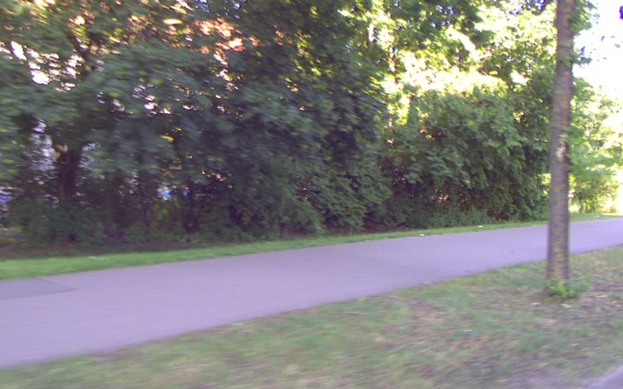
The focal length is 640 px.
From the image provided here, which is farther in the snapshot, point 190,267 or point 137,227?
point 137,227

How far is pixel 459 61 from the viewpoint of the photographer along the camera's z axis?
23.5 meters

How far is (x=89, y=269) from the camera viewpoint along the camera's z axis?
26.1 ft

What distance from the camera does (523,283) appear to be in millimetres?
9126

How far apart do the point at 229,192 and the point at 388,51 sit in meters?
8.75

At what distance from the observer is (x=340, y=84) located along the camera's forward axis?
14.1 m

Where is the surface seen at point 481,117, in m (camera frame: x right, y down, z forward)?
(4.64, -2.10, 19.11)

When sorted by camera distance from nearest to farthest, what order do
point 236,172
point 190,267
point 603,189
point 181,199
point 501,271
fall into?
point 190,267
point 501,271
point 236,172
point 181,199
point 603,189

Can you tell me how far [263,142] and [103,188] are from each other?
658 centimetres

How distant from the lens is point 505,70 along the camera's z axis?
76.4ft

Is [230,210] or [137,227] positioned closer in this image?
[137,227]

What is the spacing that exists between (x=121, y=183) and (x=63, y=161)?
2380 millimetres

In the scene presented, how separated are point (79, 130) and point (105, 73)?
1682 millimetres

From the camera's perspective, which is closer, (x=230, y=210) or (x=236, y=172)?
(x=236, y=172)

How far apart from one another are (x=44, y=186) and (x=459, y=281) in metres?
11.1

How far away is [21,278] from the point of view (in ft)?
23.4

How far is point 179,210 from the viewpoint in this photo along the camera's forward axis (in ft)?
61.6

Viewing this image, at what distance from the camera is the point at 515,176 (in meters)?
27.9

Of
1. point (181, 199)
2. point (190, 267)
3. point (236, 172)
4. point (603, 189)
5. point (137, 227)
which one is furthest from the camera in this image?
point (603, 189)

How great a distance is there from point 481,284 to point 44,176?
37.0 feet

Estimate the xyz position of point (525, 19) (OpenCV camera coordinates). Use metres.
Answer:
(5.90, -4.78, 19.42)

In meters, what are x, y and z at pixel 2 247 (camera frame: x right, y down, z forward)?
(-7.01, 1.19, 13.72)

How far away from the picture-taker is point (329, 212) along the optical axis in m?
19.0
